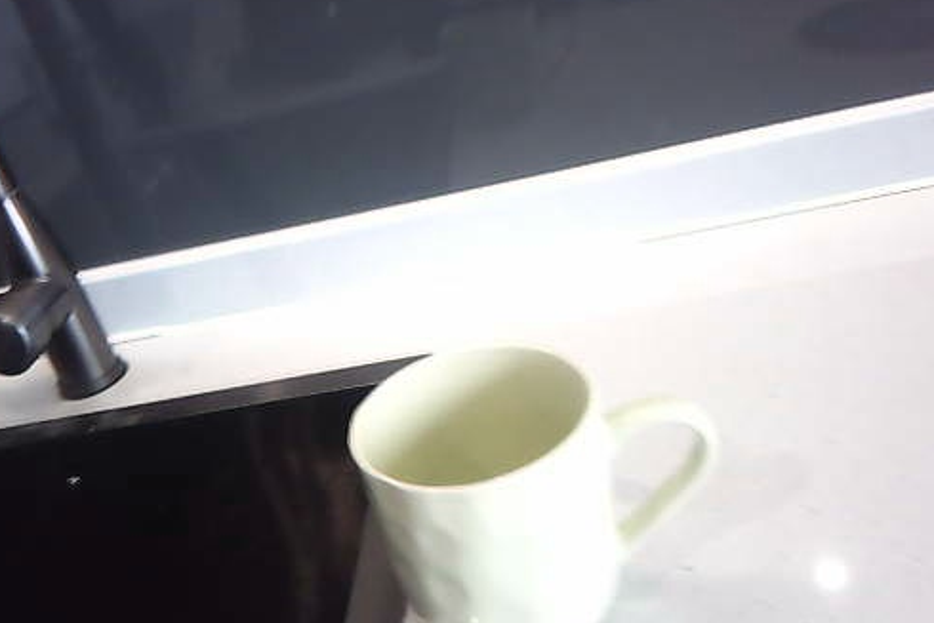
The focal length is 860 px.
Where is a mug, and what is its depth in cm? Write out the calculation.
Location: (485, 450)
Edge pixels: (377, 387), (621, 563)
Size in pixels = √((621 − 377)² + (563 − 387)²) = 301 px
True size ≈ 11.3 cm
Distance from the camera = focal length × true size ÷ size in pixels = 860 × 11.3 ÷ 301 = 32.3 cm
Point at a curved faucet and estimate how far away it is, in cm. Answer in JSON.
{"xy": [44, 313], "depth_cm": 55.1}
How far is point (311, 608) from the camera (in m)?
0.589
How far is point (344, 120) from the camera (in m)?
0.589
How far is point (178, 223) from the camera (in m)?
0.634
